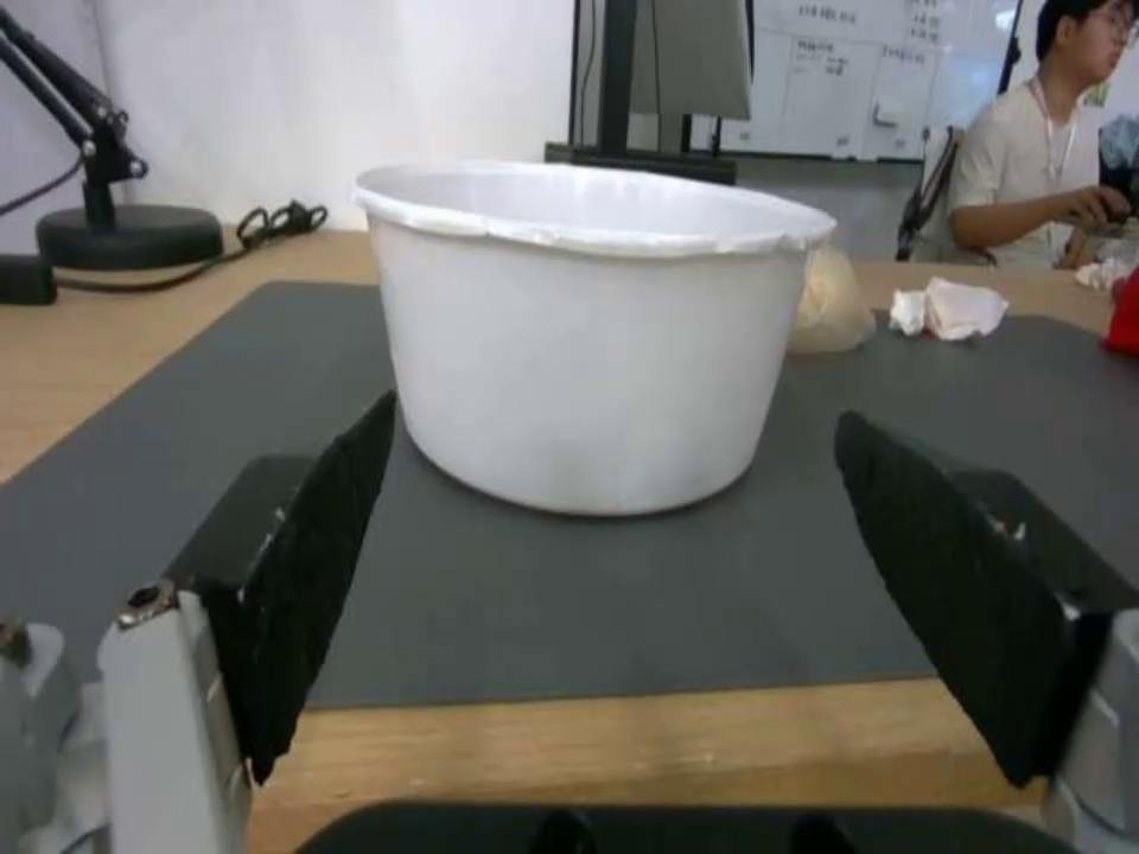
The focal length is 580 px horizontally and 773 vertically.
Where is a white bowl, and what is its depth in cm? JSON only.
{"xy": [591, 322], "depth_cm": 19.4}
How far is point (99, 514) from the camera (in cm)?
21.3
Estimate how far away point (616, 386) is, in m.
0.207
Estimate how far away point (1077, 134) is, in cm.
181.4
